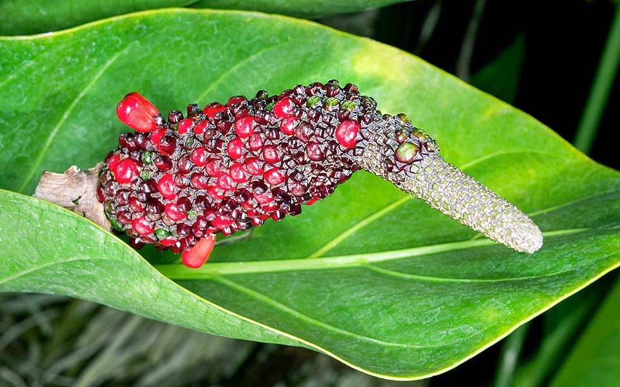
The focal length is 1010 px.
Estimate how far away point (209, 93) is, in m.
0.283
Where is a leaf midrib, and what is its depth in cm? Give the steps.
Position in the image: (338, 260)
Edges: (163, 273), (586, 228)
Span in the image = √((586 − 163)² + (273 − 228)²) = 425 px
Real span ≈ 11.7 cm
Depth = focal length × real span / span in the image = 1010 × 11.7 / 425 = 27.8 cm
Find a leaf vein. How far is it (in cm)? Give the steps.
Position in the image: (66, 115)
Edges: (19, 190), (132, 42)
Span in the image = √((132 − 19)² + (190 − 42)²) = 186 px
Real span ≈ 5.0 cm
Depth = focal length × real span / span in the image = 1010 × 5.0 / 186 = 27.2 cm
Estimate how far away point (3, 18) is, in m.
0.271
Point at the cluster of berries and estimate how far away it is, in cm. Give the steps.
Position in the image: (278, 167)
Edges: (104, 167), (537, 228)
Span in the image = √((537 − 104)² + (228 − 167)²) = 437 px
Real span ≈ 10.2 cm
Depth = focal length × real span / span in the image = 1010 × 10.2 / 437 = 23.6 cm
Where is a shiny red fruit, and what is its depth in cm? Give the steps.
Position in the image: (137, 112)
Edges: (121, 100), (155, 128)
Span in the image = √((155 − 121)² + (128 − 100)²) = 44 px
Real span ≈ 1.1 cm
Depth = focal length × real span / span in the image = 1010 × 1.1 / 44 = 25.2 cm
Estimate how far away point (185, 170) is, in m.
0.241
